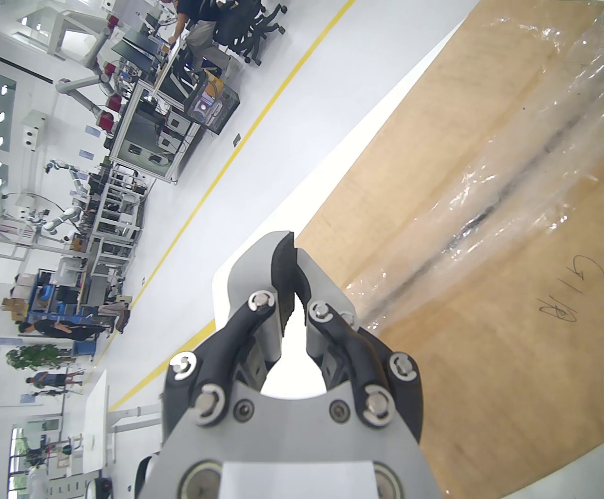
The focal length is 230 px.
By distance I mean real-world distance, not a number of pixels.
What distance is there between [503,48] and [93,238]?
5.164 m

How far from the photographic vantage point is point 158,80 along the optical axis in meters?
2.165

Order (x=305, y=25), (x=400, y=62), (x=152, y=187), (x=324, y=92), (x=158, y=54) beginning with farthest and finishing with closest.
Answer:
(x=152, y=187), (x=158, y=54), (x=305, y=25), (x=324, y=92), (x=400, y=62)

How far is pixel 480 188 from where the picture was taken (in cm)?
15.1

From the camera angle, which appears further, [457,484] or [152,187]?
[152,187]

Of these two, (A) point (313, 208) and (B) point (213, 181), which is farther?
(B) point (213, 181)

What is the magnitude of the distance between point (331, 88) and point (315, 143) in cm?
39.4

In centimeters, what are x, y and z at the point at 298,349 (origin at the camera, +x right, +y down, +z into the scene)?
(1.0, 18.7, 42.5)

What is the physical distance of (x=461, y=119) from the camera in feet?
0.561

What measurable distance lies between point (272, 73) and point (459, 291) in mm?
2512

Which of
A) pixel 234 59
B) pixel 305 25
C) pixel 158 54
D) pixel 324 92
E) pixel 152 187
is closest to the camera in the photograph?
pixel 324 92

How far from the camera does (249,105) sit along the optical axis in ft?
7.163

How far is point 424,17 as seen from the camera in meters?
1.075

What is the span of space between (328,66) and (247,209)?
1.158 m

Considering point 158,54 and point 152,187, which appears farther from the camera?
point 152,187

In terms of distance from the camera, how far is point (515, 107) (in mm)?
145

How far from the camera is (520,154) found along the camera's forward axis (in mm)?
137

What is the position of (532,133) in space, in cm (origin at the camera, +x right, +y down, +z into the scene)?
(15.8, -7.8, 13.4)

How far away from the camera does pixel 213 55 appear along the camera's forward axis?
8.536 feet

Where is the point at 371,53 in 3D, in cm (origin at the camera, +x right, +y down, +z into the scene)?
(46.0, -117.9, 127.6)

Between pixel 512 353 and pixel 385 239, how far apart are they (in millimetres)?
110

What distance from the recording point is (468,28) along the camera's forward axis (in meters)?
0.175

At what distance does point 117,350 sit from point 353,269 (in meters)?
4.576
